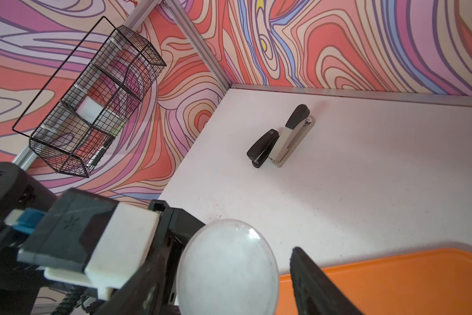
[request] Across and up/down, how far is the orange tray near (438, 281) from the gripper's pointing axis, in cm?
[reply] 28.3 to the right; 16.0 down
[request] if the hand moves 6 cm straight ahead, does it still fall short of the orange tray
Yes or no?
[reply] Yes.
